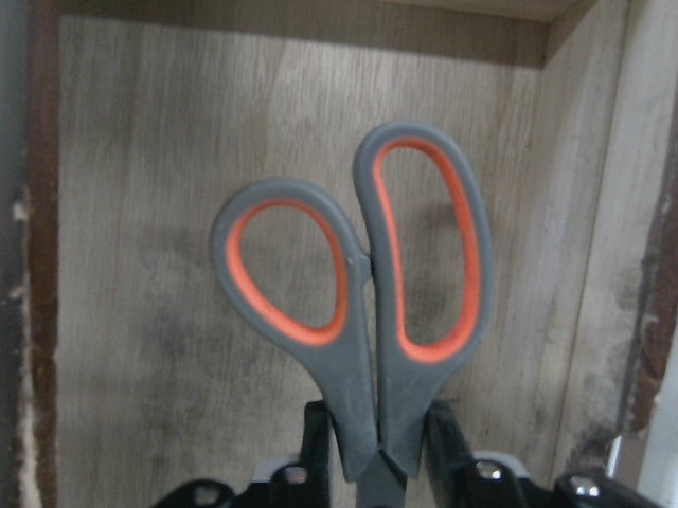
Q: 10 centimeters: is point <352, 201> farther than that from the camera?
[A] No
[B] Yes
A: B
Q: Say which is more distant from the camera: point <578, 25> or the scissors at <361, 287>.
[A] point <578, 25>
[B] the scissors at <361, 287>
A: A
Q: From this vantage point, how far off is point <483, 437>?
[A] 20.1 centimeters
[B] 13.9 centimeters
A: A
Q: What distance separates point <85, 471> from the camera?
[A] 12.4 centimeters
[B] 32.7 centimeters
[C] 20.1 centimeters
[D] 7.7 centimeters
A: C
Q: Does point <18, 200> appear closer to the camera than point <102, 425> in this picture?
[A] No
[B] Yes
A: B
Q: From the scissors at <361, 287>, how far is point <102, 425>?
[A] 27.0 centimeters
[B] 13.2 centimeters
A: B
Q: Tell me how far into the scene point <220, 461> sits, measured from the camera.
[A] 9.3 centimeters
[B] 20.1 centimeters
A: B
